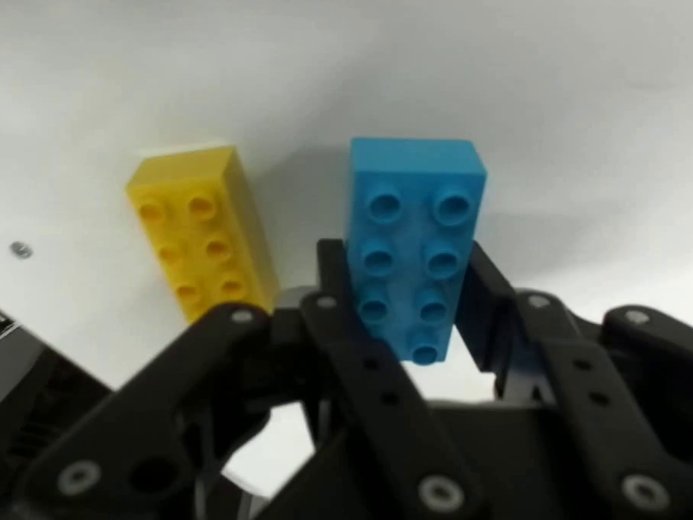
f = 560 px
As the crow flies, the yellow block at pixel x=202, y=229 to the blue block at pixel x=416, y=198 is 6.4 centimeters.
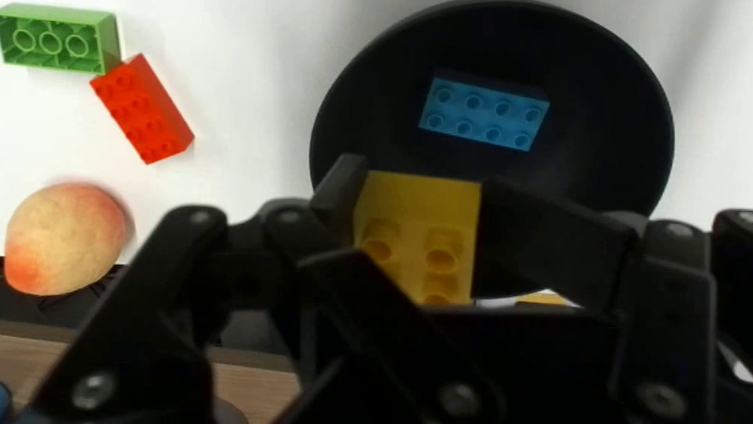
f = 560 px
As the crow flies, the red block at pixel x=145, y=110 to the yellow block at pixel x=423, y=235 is 24.6 centimeters.
